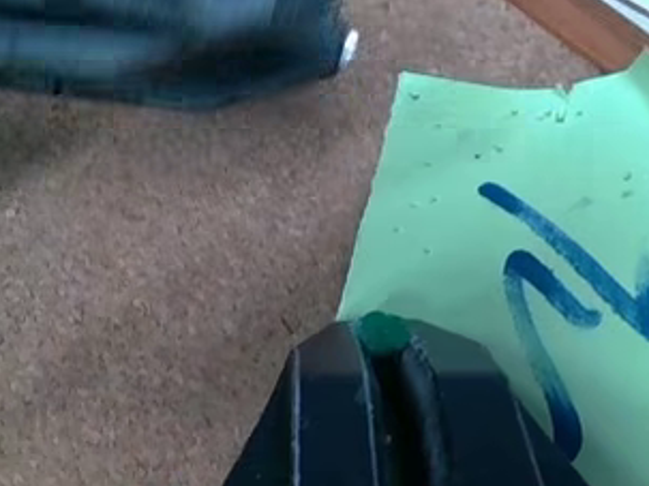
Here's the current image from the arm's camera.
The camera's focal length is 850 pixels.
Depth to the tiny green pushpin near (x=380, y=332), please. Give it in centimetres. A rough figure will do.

10 cm or so.

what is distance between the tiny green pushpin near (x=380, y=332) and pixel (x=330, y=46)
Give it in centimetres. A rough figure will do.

Looks like 5 cm.

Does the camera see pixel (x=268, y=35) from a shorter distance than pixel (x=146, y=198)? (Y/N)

Y

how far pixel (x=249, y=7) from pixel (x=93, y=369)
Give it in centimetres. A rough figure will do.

Roughly 8 cm in a straight line.

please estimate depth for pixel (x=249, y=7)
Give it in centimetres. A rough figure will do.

Approximately 12 cm.

